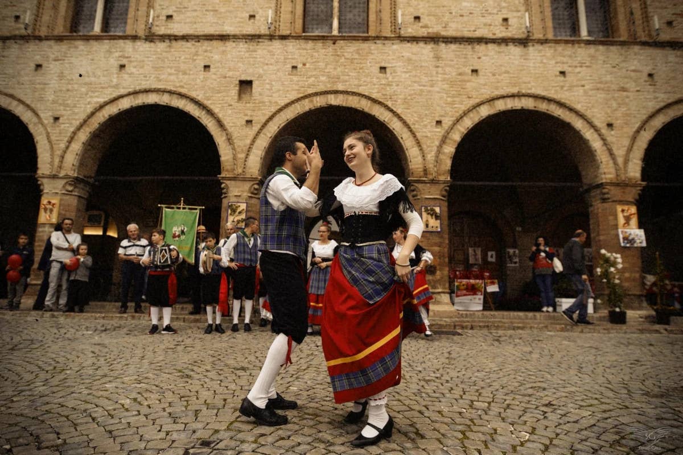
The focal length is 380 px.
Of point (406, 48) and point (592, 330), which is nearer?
point (592, 330)

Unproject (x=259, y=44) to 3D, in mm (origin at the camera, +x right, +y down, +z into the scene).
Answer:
(-2566, -5708, 11750)

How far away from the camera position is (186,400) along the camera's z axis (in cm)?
308

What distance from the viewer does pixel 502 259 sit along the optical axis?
53.1 ft

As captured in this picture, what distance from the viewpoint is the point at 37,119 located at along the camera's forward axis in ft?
37.6

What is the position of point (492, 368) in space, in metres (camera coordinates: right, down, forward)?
(1.85, 1.74, 4.62)

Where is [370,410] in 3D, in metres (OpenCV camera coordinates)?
(0.19, 1.18, 2.43)

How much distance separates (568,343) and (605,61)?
9678mm

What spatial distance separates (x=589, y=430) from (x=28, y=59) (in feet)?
53.4

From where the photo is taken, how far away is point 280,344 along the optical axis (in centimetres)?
267

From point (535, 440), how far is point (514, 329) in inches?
260

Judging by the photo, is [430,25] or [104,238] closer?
[430,25]

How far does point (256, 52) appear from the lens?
1170 cm

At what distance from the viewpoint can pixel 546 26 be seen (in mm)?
12094

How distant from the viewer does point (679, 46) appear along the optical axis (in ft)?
38.3

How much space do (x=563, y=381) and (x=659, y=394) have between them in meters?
0.82

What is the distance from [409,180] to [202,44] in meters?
7.72

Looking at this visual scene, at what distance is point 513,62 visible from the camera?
37.9 feet

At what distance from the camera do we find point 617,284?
31.4 ft

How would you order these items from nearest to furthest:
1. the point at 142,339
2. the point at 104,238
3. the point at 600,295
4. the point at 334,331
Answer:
the point at 334,331, the point at 142,339, the point at 600,295, the point at 104,238

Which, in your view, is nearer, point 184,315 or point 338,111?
point 184,315

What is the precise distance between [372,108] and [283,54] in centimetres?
330

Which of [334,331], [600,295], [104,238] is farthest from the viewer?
[104,238]
